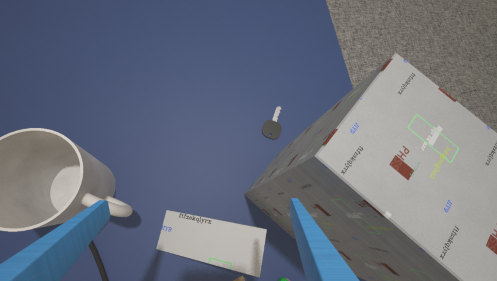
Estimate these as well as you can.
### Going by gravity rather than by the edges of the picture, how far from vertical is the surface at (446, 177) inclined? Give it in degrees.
90°

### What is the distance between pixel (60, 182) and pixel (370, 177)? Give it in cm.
31cm

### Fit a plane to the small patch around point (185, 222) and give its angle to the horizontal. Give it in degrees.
30°

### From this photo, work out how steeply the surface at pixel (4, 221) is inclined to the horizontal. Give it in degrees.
86°

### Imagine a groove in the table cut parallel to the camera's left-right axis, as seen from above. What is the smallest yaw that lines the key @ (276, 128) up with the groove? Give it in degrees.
71°

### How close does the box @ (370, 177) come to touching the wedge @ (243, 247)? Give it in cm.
2cm

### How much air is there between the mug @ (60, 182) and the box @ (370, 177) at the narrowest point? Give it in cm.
12cm

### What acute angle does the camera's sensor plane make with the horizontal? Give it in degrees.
18°

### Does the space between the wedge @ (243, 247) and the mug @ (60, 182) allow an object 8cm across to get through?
no

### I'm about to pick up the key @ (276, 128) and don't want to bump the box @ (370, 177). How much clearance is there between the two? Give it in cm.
2cm

